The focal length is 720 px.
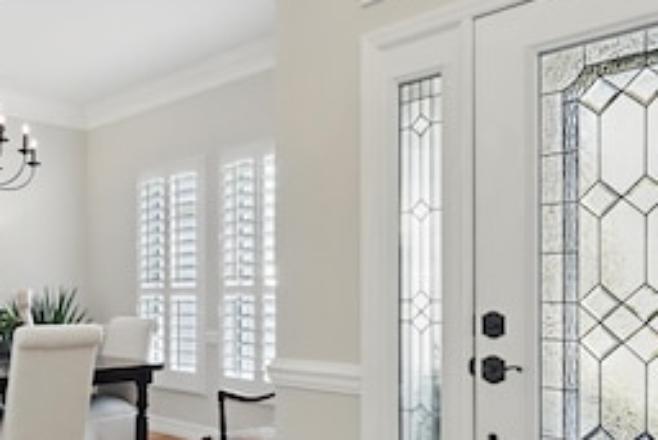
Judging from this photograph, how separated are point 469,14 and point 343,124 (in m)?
0.54

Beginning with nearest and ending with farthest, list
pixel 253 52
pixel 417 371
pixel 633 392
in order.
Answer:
pixel 633 392 < pixel 417 371 < pixel 253 52

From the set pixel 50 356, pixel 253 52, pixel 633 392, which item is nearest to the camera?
pixel 633 392

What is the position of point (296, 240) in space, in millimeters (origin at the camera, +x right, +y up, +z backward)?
(-142, -85, -2844)

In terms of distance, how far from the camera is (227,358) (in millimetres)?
5189

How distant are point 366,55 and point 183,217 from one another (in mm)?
3184

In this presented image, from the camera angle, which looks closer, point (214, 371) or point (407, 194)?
point (407, 194)

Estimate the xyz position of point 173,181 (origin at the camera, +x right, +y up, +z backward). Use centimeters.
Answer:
(-125, 30, -567)

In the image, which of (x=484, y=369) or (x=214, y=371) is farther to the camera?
(x=214, y=371)

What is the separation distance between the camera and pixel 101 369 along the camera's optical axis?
381cm

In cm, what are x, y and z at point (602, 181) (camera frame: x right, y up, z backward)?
(72, 9, -225)

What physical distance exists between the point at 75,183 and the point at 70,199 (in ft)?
0.51

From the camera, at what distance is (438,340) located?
2503 millimetres

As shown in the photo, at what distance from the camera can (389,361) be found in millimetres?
2558

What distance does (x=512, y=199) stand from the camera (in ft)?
7.72

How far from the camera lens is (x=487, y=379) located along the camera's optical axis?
92.3 inches

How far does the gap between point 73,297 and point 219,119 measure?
202 centimetres

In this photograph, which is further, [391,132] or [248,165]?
[248,165]

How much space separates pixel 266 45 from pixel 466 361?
3321 mm

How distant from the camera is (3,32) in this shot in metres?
4.47

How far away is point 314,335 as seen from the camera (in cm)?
277

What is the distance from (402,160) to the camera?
8.58 feet

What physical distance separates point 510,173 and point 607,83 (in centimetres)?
34
